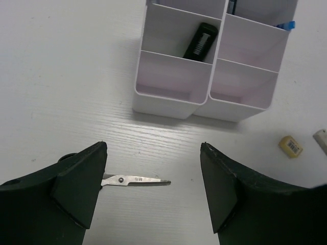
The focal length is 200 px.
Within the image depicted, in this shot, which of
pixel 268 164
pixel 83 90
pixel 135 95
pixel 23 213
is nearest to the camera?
pixel 23 213

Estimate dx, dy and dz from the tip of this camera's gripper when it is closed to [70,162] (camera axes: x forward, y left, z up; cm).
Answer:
(-4.9, 4.0, -0.2)

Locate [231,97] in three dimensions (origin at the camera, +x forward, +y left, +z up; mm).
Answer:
(347, -125, 47)

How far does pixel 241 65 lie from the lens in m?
0.26

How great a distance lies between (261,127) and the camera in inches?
13.67

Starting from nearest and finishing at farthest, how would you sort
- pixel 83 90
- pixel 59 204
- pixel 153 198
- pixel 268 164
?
pixel 59 204, pixel 153 198, pixel 83 90, pixel 268 164

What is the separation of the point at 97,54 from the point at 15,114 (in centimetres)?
15.0

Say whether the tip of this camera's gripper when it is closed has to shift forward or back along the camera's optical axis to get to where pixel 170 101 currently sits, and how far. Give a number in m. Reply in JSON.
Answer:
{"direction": "forward", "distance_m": 0.104}

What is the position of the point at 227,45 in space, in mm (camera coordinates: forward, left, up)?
(295, -100, 116)

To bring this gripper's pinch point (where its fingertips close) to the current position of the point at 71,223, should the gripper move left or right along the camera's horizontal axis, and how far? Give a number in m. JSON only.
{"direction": "left", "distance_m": 0.036}

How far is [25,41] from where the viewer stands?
308mm

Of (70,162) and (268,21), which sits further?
(268,21)

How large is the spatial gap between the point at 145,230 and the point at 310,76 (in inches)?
16.55

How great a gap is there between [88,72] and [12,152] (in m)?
0.15

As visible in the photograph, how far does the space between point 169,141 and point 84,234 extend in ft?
0.70

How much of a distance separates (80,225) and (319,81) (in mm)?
491

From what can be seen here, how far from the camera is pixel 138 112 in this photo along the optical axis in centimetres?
31.2

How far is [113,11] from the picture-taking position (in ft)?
1.16

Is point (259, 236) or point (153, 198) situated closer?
point (259, 236)

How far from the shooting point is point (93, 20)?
34.0 centimetres

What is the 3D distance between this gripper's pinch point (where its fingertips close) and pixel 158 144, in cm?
15.7

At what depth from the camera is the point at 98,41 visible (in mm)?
331

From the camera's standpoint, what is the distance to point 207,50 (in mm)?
265

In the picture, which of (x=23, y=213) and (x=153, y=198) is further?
(x=153, y=198)

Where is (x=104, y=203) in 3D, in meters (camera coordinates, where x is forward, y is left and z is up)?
(0.271, 0.076, -0.107)

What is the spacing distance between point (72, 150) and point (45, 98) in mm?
89

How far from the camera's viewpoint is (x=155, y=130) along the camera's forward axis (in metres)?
0.31
